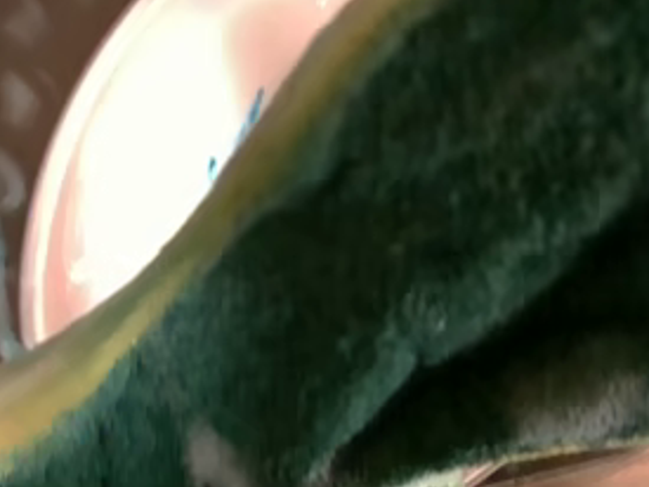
pixel column 34, row 230 depth estimate: 16.8cm
pixel column 577, row 282 distance from viewpoint: 9.0cm
pixel column 577, row 282–pixel column 640, row 202 distance: 1.1cm
pixel column 326, row 270 observed depth: 8.5cm
range pixel column 584, row 95 to pixel column 638, row 13: 1.0cm
pixel column 560, row 436 distance from lens: 9.2cm
